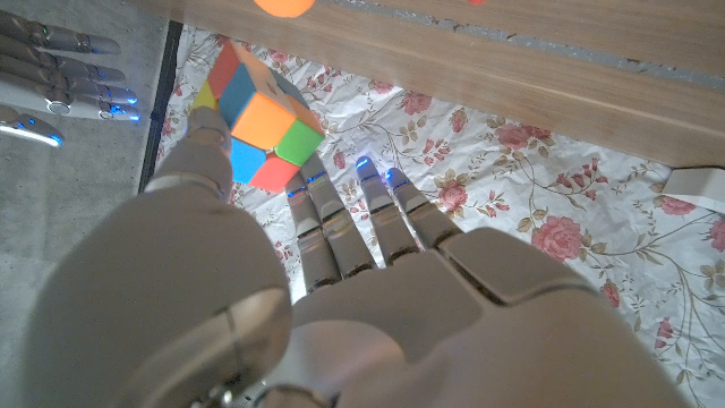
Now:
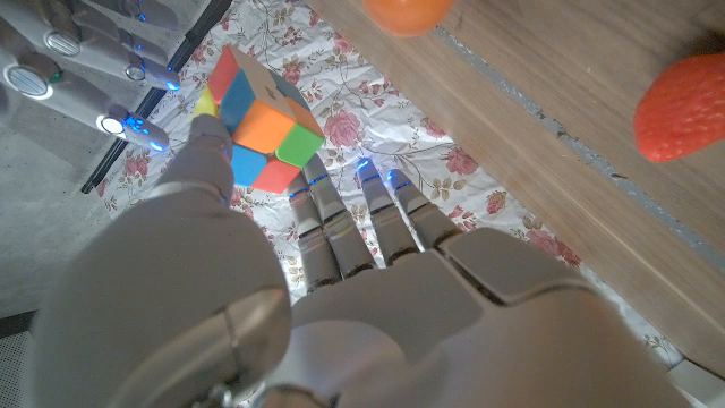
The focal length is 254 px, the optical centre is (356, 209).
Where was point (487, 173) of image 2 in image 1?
[442, 100]
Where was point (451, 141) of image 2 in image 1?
[401, 89]
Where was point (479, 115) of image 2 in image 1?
[402, 50]
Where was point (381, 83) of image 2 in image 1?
[323, 72]
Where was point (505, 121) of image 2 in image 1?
[420, 43]
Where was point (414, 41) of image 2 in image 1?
[324, 19]
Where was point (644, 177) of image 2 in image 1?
[523, 25]
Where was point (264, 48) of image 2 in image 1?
hidden
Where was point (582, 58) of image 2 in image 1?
out of view
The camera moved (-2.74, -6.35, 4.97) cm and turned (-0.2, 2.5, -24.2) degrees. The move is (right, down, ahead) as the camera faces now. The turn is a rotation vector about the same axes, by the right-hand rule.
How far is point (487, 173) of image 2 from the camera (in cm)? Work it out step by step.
In image 1: (442, 100)
Lens distortion: small, but non-square pixels can throw off triangulation
Depth by eye: about 50.1 cm
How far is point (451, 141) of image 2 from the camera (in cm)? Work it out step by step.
In image 1: (401, 89)
Lens distortion: small, but non-square pixels can throw off triangulation
Depth by eye: about 52.7 cm
